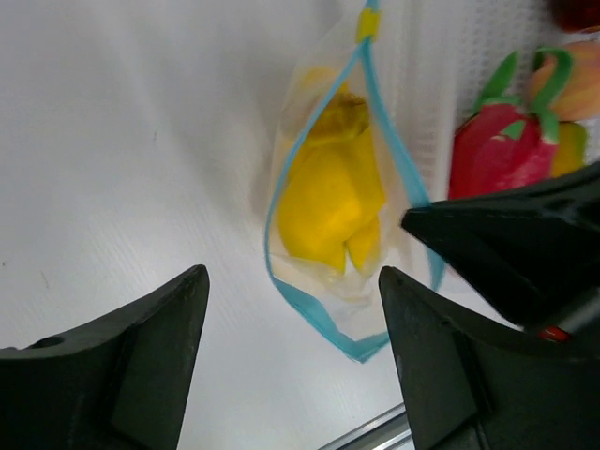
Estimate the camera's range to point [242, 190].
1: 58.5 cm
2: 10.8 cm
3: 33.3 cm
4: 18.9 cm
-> 3
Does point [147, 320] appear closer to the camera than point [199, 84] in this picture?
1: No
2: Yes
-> 2
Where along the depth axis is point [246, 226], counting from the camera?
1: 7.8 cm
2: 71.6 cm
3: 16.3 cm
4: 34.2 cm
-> 4
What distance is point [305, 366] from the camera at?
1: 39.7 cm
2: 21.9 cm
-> 1
